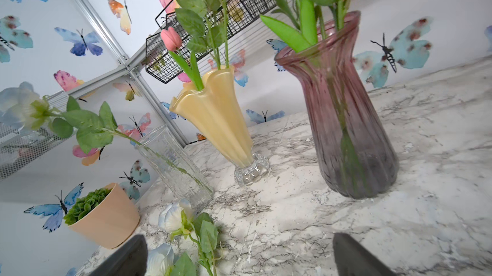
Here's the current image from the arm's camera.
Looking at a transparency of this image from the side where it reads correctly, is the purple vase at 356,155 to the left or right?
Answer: right
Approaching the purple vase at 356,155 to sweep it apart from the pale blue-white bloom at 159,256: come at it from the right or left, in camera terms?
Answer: left
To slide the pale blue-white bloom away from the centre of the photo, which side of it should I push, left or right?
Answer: right
